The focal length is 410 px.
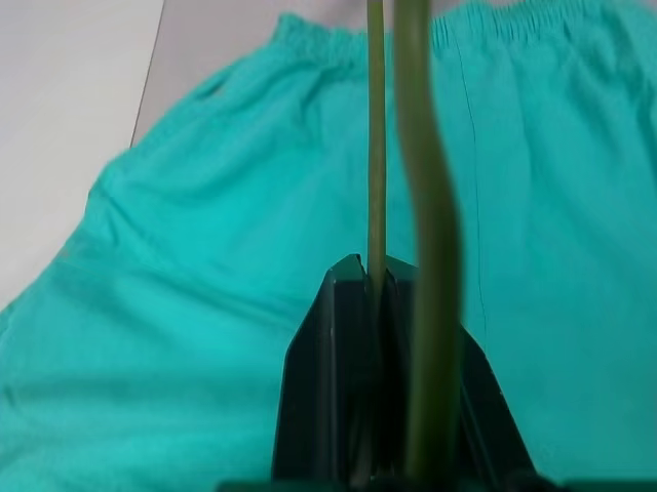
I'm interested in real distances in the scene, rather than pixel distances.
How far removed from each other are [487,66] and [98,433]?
27.3 cm

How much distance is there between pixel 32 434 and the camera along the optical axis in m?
0.191

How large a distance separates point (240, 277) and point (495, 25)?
0.677 feet

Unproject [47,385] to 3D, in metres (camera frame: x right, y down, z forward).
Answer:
(-0.135, 0.067, 0.194)

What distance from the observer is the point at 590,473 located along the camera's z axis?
0.153 meters

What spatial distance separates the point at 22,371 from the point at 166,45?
0.251m

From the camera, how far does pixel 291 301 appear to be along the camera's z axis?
8.07 inches

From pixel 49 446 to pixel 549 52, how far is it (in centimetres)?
33.0

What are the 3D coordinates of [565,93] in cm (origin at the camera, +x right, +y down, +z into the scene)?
(12.8, -8.3, 21.2)

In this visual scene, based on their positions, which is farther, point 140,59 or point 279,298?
point 140,59

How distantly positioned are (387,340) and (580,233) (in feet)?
0.531

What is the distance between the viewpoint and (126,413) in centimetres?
19.0

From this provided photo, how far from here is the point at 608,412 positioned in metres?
0.160

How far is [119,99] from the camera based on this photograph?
0.298 metres

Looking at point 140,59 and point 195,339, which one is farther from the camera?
point 140,59

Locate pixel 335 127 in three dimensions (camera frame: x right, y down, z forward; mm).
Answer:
(5, -67, 222)

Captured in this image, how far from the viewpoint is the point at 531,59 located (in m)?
0.223

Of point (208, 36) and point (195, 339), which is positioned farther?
point (208, 36)

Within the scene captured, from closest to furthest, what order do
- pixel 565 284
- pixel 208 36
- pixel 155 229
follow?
pixel 565 284, pixel 155 229, pixel 208 36

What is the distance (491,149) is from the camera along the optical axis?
0.659ft

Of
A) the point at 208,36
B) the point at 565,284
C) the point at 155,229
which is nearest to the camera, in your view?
the point at 565,284

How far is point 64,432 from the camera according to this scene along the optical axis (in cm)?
19.1

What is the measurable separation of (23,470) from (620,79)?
0.354m
